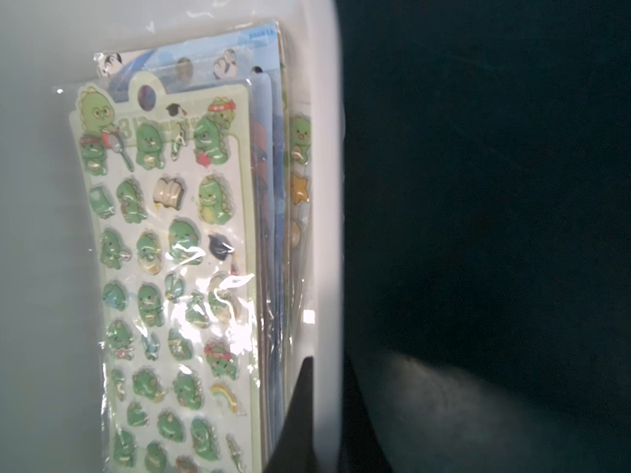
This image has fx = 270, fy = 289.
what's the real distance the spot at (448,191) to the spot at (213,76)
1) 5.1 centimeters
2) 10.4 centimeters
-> 2)
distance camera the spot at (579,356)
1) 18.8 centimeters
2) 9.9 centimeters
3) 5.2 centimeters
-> 2)
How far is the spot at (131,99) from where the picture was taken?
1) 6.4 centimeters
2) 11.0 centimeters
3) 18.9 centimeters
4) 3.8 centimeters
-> 2)
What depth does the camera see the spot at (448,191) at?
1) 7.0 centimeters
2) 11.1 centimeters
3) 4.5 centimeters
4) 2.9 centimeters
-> 2)
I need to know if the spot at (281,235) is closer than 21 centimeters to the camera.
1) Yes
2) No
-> 1)
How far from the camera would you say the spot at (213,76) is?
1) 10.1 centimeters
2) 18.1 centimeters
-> 1)
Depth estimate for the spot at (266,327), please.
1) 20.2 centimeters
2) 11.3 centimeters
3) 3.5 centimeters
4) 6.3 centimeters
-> 2)
